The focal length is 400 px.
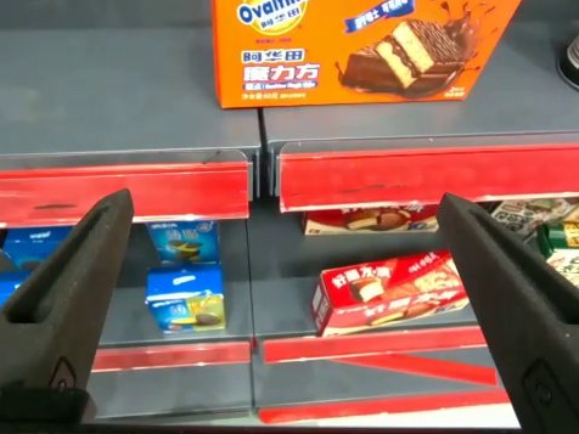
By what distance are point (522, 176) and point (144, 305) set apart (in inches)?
20.68

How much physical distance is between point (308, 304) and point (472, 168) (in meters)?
0.402

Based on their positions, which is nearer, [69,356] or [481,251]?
[69,356]

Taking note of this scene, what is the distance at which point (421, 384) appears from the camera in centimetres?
94.6

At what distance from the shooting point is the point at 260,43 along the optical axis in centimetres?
24.4

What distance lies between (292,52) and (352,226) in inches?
18.57

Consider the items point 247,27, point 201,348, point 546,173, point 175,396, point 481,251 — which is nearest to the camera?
point 481,251

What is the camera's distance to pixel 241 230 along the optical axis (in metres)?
0.694

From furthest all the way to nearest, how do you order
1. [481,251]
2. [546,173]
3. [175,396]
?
[175,396] → [546,173] → [481,251]

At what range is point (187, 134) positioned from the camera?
0.276 m

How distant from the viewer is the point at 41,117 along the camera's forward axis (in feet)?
0.872

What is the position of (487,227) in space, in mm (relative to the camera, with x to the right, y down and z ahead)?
(52, 3, 110)

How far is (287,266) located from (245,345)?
0.145m

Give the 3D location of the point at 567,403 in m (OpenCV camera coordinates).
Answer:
(0.050, 0.033, 0.075)

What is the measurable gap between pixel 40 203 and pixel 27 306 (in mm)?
217

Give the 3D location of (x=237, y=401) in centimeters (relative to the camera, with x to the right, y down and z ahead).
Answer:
(-11.8, 41.5, 88.1)

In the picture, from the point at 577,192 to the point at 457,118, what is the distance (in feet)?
0.350

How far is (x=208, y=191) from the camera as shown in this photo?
27.4 cm

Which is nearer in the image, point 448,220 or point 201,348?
point 448,220

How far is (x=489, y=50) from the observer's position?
0.262 meters

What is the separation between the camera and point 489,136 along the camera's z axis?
28.1 centimetres

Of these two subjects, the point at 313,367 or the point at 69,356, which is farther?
the point at 313,367

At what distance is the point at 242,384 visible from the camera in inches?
35.67
